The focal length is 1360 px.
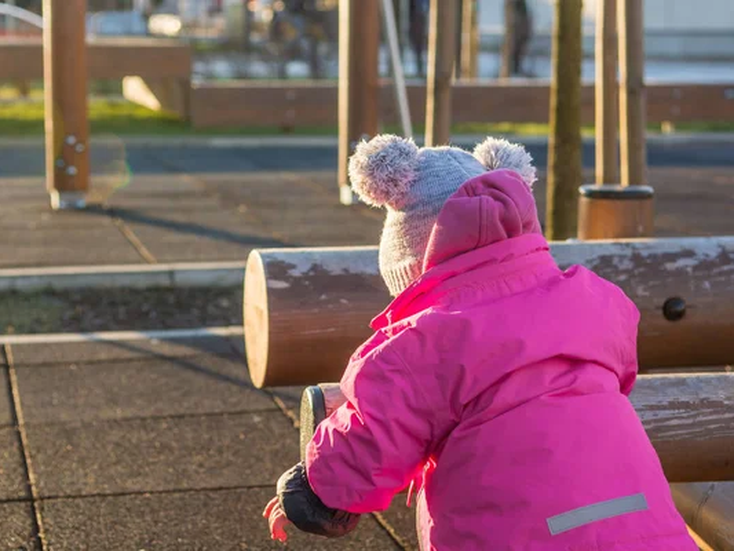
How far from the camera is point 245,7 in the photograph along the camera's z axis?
2475 centimetres

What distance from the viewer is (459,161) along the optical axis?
8.70ft

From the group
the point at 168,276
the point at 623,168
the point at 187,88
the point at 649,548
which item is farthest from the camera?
the point at 187,88

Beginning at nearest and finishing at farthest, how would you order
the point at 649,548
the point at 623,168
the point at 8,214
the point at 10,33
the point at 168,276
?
the point at 649,548
the point at 623,168
the point at 168,276
the point at 8,214
the point at 10,33

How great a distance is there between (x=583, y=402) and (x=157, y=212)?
7.27 metres

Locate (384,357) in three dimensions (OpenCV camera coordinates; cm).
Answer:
(3, 14, 239)

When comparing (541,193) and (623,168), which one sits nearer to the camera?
(623,168)

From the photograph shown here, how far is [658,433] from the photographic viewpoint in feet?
10.6

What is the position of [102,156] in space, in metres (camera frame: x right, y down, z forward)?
(-2.35, -1.06, 12.08)

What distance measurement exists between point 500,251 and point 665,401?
3.27 ft

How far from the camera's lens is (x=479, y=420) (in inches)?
94.1

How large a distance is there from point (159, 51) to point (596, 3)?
9.54 metres

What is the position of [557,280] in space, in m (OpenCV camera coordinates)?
(0.35, 0.01, 2.52)

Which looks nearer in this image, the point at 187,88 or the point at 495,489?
the point at 495,489

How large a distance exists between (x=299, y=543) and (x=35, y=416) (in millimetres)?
1477

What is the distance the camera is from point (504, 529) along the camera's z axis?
92.7 inches

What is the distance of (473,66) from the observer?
17.9 meters

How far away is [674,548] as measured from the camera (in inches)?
93.1

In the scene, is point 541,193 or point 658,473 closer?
point 658,473

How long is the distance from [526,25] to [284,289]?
19.4 m

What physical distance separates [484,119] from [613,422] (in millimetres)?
12562

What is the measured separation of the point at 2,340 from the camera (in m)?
5.88

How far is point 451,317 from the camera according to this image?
7.87ft
